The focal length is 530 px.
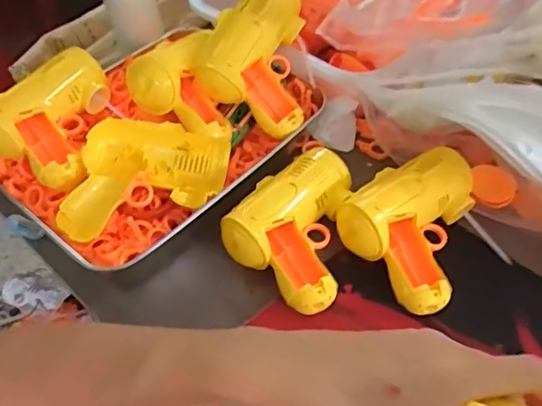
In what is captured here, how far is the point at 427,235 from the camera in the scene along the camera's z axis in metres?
0.466

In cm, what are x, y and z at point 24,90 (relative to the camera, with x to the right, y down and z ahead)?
(-23.9, -10.9, 51.4)

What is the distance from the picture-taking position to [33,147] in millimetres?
519

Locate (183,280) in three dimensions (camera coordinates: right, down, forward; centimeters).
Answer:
(-8.0, 7.1, 48.4)

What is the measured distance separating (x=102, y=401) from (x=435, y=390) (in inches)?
6.39

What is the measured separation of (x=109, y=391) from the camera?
26.2cm

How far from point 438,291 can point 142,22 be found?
0.454 metres

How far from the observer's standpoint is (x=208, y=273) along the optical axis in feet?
1.575

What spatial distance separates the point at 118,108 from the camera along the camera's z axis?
578 mm

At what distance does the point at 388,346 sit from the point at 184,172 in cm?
31.6

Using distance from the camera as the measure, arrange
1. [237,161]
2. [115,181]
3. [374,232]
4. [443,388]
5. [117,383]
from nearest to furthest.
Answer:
[443,388] < [117,383] < [374,232] < [115,181] < [237,161]

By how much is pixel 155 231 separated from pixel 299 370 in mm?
273

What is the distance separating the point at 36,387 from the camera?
0.914 ft

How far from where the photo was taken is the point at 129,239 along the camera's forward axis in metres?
0.472

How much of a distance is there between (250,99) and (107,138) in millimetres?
144

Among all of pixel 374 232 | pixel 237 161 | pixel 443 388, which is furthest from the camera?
pixel 237 161

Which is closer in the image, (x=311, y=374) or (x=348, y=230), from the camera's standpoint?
(x=311, y=374)

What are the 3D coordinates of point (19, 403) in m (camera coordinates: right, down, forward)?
(-0.133, 0.107, 0.280)

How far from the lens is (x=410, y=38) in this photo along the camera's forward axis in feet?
1.740

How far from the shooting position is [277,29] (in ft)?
1.736

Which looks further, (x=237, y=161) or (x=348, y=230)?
(x=237, y=161)

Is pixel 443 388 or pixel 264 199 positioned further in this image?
pixel 264 199

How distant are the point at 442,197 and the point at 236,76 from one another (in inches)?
8.84
